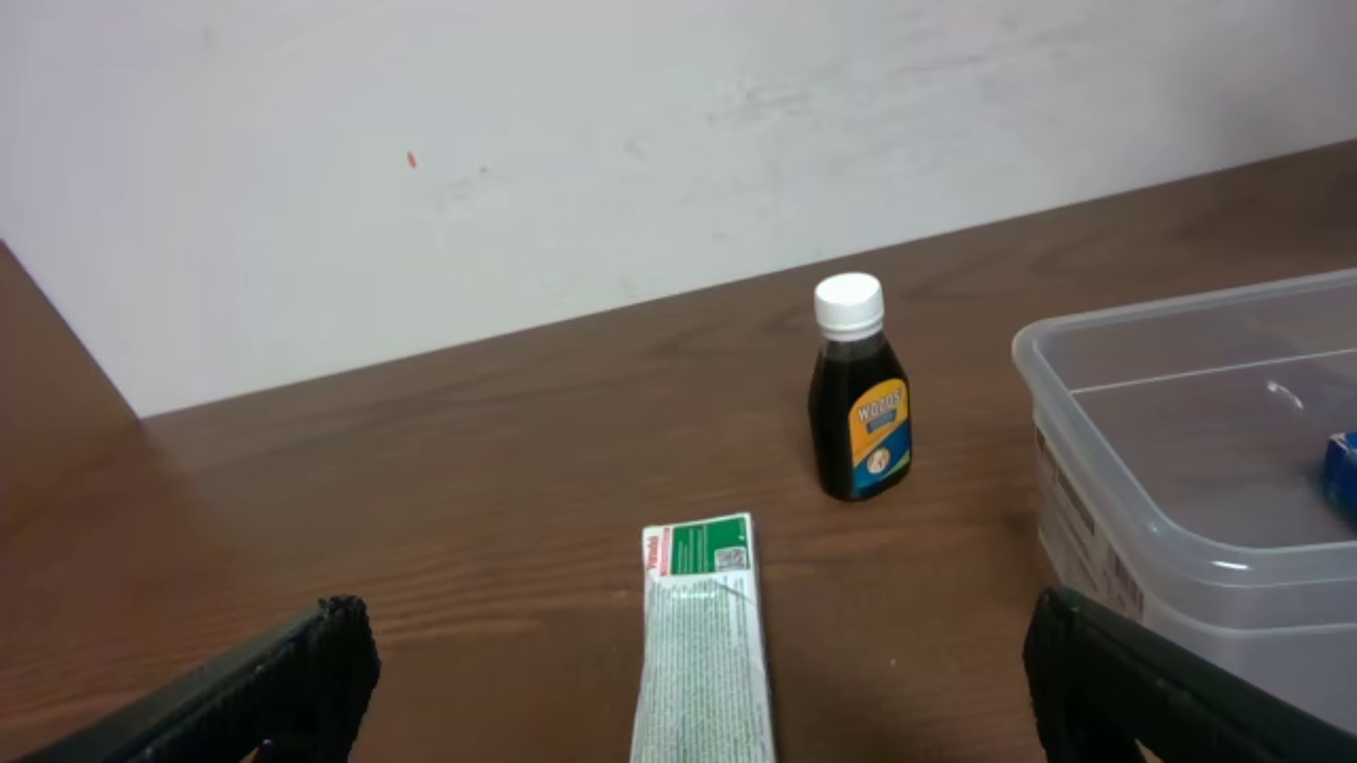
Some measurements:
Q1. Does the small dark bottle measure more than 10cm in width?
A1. no

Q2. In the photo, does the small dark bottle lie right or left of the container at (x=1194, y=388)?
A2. left

